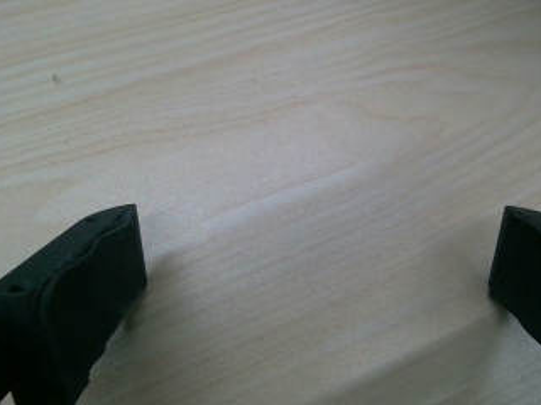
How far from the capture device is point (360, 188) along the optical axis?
0.108 metres

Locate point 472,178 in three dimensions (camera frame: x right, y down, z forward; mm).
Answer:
(61, -7, 109)

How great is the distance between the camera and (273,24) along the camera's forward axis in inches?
5.61

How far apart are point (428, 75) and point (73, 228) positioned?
0.120m

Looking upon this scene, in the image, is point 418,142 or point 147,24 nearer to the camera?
point 418,142

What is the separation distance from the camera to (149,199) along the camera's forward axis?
11.0cm

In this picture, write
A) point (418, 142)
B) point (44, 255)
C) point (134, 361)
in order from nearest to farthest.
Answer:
1. point (44, 255)
2. point (134, 361)
3. point (418, 142)

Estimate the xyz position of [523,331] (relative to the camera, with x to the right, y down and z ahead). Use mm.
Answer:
(63, 32, 89)

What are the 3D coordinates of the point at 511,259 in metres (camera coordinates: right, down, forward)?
(0.051, 0.012, 0.075)

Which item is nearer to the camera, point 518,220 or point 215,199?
point 518,220

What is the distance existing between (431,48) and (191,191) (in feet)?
0.335

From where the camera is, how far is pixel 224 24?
0.471 feet

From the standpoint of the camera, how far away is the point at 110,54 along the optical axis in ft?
0.453

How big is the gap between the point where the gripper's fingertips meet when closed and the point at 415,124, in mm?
48

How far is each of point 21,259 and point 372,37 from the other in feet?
0.450

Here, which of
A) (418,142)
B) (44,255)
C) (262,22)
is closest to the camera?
(44,255)

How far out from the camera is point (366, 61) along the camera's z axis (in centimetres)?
13.2

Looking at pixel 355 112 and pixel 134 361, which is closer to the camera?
pixel 134 361

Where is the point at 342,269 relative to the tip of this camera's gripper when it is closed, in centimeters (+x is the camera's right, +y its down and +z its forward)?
(0.6, 1.0, -1.5)

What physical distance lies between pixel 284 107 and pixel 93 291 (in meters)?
0.082

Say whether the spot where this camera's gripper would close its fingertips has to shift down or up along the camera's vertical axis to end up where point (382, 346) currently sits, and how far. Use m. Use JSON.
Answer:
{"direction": "down", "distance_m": 0.028}

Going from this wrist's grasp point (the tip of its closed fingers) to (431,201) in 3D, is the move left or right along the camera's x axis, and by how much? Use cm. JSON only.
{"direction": "right", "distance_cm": 3.3}

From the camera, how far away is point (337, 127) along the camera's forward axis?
11.9 cm

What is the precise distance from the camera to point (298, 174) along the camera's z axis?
111 millimetres

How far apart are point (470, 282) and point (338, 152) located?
0.171ft

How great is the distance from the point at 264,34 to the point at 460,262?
106mm

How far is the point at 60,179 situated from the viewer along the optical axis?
0.376 feet
